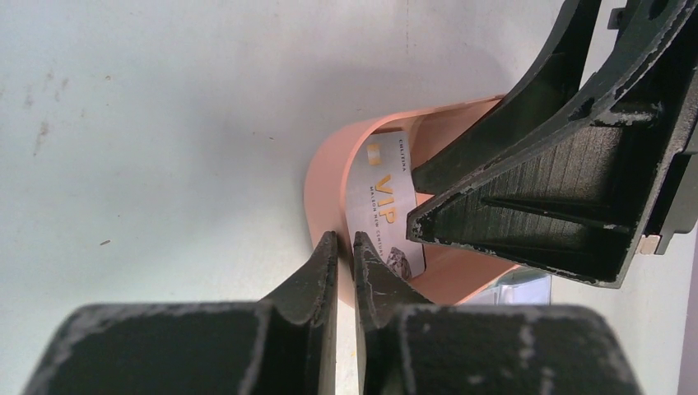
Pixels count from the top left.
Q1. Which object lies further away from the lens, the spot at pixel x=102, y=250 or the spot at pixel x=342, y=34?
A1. The spot at pixel x=342, y=34.

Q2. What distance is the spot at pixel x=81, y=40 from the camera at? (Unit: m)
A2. 0.125 m.

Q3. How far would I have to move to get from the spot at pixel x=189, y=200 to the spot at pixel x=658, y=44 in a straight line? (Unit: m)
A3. 0.168 m.

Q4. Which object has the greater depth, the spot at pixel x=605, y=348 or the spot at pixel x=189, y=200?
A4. The spot at pixel x=189, y=200.

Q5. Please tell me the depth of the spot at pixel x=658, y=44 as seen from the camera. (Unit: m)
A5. 0.100 m.

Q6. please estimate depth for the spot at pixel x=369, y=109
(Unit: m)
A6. 0.196 m.

